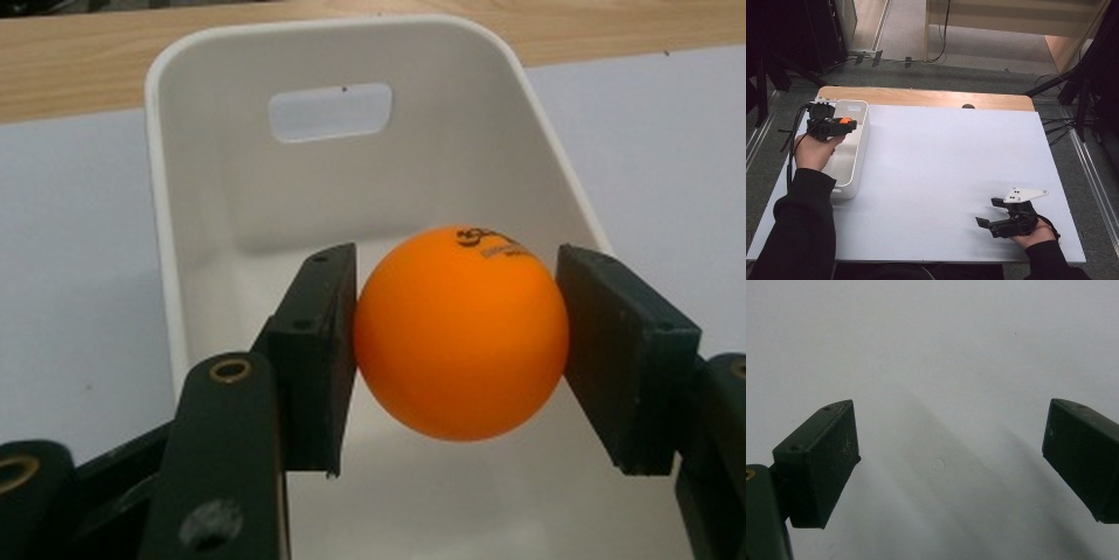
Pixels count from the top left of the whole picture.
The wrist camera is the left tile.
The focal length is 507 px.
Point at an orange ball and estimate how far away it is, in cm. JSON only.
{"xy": [460, 335], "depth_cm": 8.4}
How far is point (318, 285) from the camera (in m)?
0.088
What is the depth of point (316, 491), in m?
0.176
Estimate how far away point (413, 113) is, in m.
0.171
